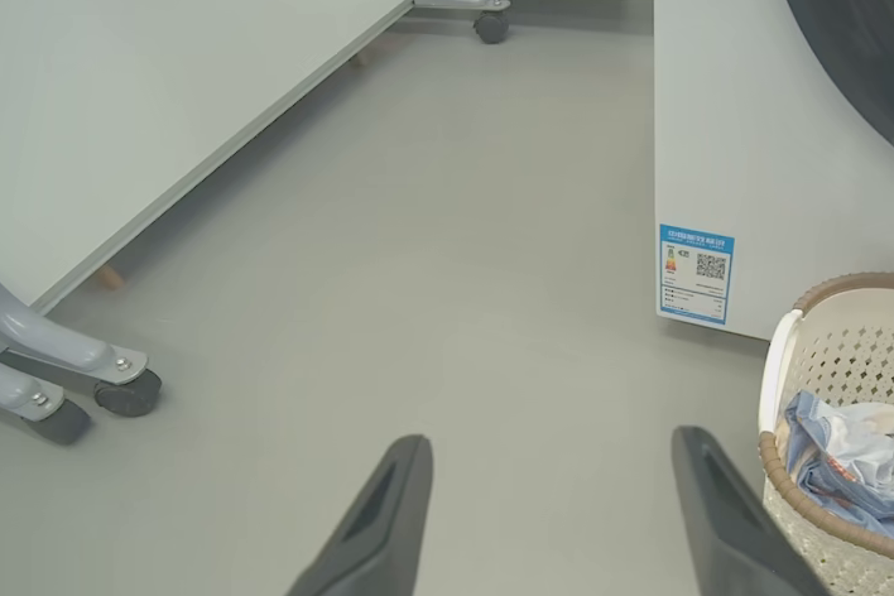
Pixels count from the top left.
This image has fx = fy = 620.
Before I do anything, I need to know how wide the blue sticker at x=698, y=274 is. Report lengths in centimetres. No need to be exact. Tell me briefly.
Somewhere near 7 cm.
How long would a straight line from the washer at x=779, y=120 to the blue sticker at x=698, y=274 be, in centimetres? No need to be exact. Tell me briefly.
Around 16 cm, point to point.
What's the distance from my viewpoint to the white panel at x=48, y=43, in centimetres? No need to be exact. Tell me briefly.
Maybe 65 cm.
Say which is more distant from the camera: the blue sticker at x=698, y=274 or the washer at x=779, y=120. Tell me briefly.
The farther one is the blue sticker.
